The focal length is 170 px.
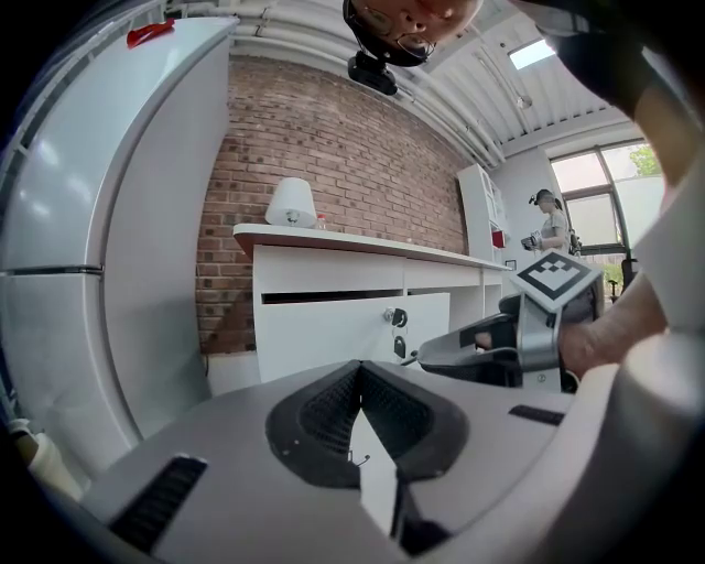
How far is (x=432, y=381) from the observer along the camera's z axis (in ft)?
0.22

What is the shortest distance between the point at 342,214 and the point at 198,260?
75.8 centimetres

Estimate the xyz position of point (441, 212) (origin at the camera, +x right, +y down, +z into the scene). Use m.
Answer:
(0.900, -0.703, 1.499)

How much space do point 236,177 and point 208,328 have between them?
2.334 ft

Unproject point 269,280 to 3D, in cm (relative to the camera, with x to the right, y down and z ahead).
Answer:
(-12.8, -0.1, 24.0)

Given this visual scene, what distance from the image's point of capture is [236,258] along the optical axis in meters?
0.64

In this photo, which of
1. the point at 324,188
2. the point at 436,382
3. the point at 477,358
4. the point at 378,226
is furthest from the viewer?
the point at 378,226

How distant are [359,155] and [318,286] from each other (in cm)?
116.9

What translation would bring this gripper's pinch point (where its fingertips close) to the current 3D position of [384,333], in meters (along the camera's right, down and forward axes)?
(0.063, 0.061, 0.239)

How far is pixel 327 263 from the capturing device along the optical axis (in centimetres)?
29.1

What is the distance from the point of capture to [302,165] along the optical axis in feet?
2.65

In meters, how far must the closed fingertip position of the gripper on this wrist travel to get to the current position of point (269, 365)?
0.20

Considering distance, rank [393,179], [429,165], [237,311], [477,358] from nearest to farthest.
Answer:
[477,358] < [237,311] < [393,179] < [429,165]

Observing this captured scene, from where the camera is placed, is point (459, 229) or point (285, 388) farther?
point (459, 229)

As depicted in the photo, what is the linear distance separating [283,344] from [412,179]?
5.242 ft

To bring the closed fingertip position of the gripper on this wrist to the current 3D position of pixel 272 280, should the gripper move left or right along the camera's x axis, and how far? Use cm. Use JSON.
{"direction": "left", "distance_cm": 13.2}

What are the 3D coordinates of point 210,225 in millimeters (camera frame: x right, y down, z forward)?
(-625, -247, 581)

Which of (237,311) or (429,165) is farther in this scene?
(429,165)

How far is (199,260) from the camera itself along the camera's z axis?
556 mm

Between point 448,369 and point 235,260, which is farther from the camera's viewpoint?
point 235,260

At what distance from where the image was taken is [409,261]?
415mm

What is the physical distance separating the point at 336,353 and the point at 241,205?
2.550 ft

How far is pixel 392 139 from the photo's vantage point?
4.026 feet

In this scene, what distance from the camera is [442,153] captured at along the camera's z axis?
173.9 cm

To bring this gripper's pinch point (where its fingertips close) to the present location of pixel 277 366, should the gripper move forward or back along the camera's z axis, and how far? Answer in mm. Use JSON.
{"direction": "forward", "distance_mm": 127}

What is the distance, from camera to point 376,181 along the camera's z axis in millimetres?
1072

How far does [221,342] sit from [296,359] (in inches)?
23.17
